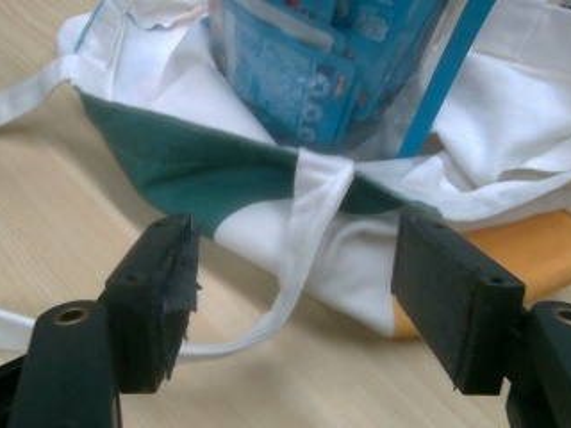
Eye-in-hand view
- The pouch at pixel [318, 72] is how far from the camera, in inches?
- 7 in
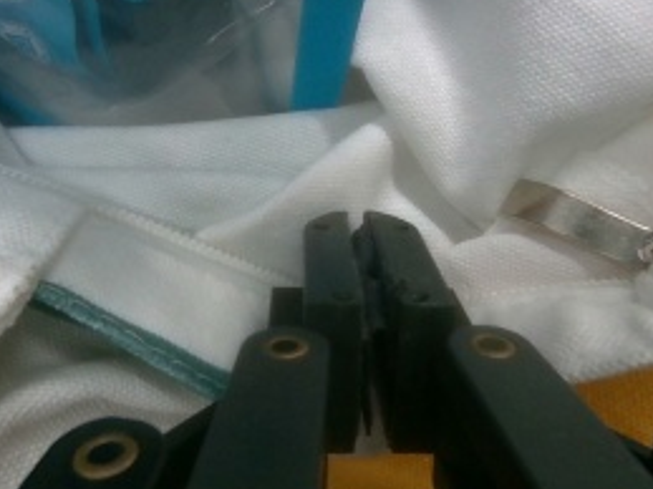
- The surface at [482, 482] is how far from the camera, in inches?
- 3 in
